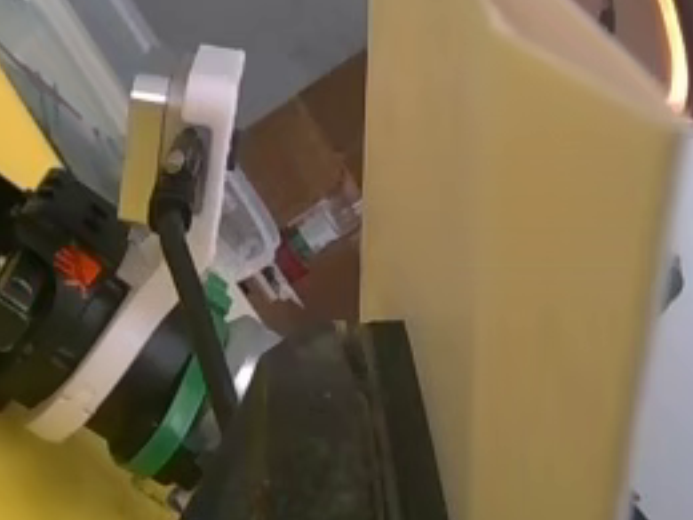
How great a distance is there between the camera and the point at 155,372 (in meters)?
0.276

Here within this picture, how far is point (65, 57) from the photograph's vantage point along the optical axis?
1.574ft

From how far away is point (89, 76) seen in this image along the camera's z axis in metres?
0.482

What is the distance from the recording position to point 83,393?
0.885 ft

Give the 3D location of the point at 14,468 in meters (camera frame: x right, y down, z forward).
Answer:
(-0.092, 0.058, 0.284)

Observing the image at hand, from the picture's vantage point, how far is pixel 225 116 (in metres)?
0.249

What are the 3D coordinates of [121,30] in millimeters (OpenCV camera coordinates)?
(-127, -128, 581)

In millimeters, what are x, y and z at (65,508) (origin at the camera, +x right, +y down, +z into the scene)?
(-81, 71, 295)

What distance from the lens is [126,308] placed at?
0.268m

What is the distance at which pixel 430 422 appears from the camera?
0.230 feet

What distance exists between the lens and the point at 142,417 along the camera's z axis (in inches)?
11.04

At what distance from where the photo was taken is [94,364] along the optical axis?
267 millimetres
